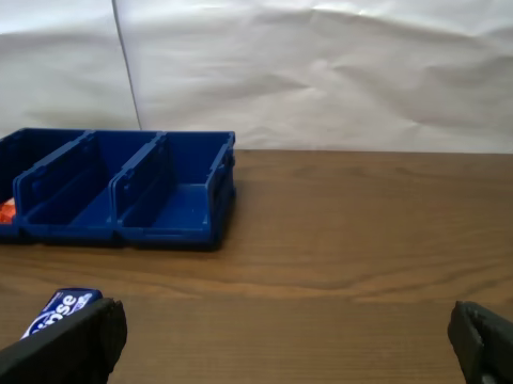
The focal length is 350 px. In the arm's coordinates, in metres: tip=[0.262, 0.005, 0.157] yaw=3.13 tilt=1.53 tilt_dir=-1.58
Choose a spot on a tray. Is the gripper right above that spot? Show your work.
Tray: at (175, 197)
Where the gripper would land: below the picture
Gap right in the picture ≈ -0.163 m
Gap up in the picture ≈ 0.331 m
Picture right, in the arm's axes = (cos(yaw), sin(yaw)) = (cos(3.13), sin(3.13)) = (-1.000, 0.012)
Picture up, in the arm's axes = (-sin(yaw), cos(yaw)) = (-0.012, -1.000)
Move = gap right × picture right + gap up × picture up = -0.163 × (-1.000, 0.012) + 0.331 × (-0.012, -1.000) = (0.159, -0.333) m
Goal = tip + move = (0.262, 0.005) + (0.159, -0.333) = (0.421, -0.328) m
Length of the move = √(0.159² + (-0.333)²) = 0.369 m
Lined up (within 0.02 m)? 0.369 ≥ 0.02, so no
